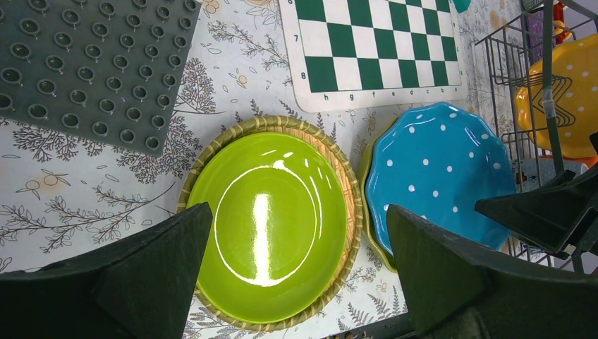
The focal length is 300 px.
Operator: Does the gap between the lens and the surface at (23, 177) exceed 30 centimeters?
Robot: no
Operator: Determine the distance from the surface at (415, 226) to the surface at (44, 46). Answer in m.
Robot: roughly 0.232 meters
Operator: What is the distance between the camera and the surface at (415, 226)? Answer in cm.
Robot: roughly 11.1 centimeters
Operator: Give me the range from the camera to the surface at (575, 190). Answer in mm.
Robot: roughly 290 millimeters
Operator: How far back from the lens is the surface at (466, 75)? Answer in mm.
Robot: roughly 479 millimeters
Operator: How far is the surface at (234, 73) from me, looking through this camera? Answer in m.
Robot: roughly 0.261 meters
